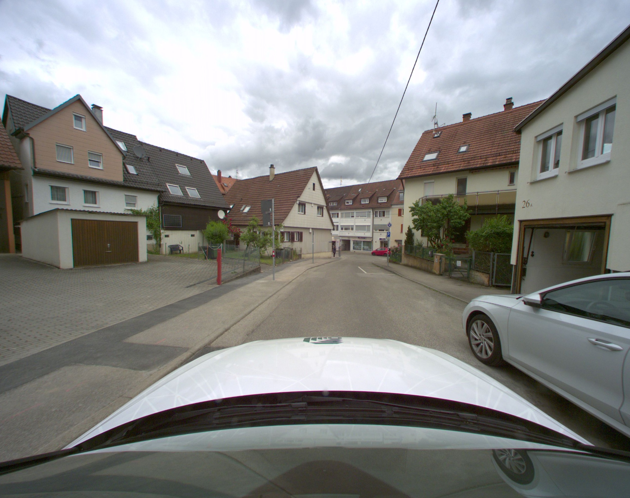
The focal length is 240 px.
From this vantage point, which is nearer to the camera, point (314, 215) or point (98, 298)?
point (98, 298)

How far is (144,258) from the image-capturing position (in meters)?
12.7

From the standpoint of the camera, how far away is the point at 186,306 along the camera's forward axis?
5657 mm

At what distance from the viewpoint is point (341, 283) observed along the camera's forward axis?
10.2 metres

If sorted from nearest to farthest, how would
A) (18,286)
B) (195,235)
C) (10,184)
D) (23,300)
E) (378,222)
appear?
(23,300) → (18,286) → (10,184) → (195,235) → (378,222)

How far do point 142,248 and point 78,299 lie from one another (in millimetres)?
7237

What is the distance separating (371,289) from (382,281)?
2.77 m

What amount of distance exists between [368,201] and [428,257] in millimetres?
33583

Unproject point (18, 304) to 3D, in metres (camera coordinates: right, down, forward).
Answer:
(-7.25, 1.35, 5.68)

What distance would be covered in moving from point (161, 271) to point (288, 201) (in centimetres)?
1550

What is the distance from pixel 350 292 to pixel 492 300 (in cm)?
524

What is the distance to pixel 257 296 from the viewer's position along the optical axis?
7306 millimetres

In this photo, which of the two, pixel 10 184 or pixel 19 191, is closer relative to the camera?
pixel 10 184

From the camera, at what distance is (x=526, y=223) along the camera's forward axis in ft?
26.0

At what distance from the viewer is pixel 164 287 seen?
8.07 meters

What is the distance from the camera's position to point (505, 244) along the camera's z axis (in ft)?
31.5

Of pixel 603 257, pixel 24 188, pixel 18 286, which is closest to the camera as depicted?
pixel 603 257

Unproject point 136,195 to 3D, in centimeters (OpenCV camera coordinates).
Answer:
(-1444, -406, 1858)

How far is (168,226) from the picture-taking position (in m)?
20.7

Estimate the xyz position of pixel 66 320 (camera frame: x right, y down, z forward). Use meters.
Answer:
(-4.88, 1.38, 4.54)

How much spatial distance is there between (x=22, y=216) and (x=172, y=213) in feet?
27.8

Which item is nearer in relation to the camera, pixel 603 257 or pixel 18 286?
pixel 603 257

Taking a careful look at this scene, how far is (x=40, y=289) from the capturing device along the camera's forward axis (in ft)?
23.4
